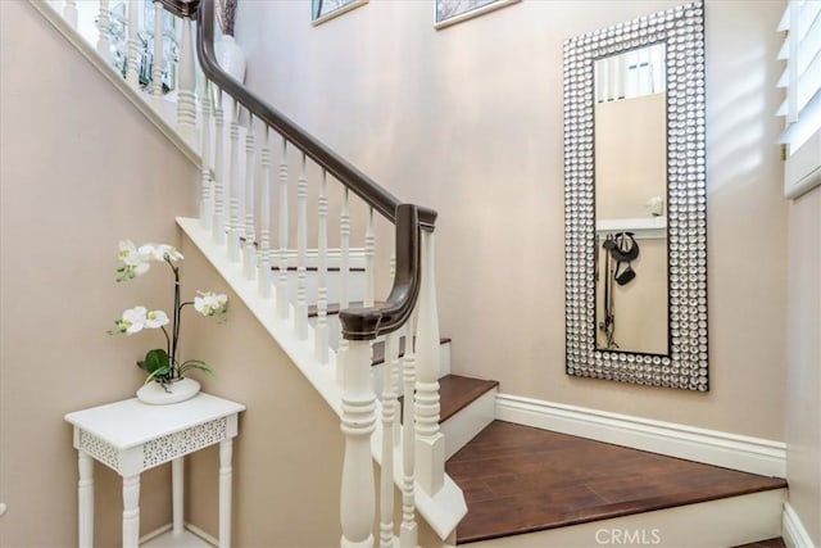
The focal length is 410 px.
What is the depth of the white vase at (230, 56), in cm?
307.9
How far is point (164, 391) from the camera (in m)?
1.71
